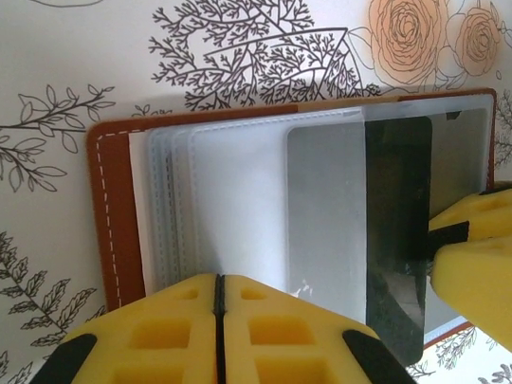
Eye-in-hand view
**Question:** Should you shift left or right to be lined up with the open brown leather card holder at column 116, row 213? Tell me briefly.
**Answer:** Easy: left.

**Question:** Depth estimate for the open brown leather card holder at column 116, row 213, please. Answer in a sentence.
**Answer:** Its depth is about 3.5 in.

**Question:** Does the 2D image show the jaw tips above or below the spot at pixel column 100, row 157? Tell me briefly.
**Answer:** The jaw tips appear below the spot at pixel column 100, row 157 in the 2D image.

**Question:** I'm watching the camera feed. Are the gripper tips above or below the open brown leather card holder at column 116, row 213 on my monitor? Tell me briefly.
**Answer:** In the photo, the gripper tips are below the open brown leather card holder at column 116, row 213.

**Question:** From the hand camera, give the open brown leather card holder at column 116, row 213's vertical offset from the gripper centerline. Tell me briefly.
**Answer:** Roughly 0.8 in up.

